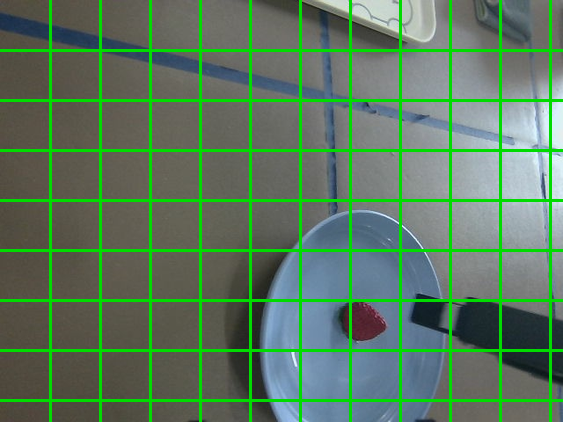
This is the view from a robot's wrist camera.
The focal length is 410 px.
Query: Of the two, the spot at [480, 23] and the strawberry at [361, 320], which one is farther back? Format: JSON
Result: {"estimate": "spot at [480, 23]"}
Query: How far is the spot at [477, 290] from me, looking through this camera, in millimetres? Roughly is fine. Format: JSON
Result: {"estimate_mm": 471}
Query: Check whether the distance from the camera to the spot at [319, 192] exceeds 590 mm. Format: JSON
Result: {"estimate": false}
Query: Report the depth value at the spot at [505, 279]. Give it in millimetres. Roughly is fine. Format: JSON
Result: {"estimate_mm": 508}
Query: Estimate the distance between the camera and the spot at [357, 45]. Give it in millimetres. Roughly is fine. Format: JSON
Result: {"estimate_mm": 391}
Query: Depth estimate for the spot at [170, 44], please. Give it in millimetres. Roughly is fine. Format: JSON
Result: {"estimate_mm": 283}
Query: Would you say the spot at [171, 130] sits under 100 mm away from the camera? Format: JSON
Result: {"estimate": false}
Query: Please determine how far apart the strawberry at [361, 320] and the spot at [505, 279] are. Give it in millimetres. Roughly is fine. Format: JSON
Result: {"estimate_mm": 272}
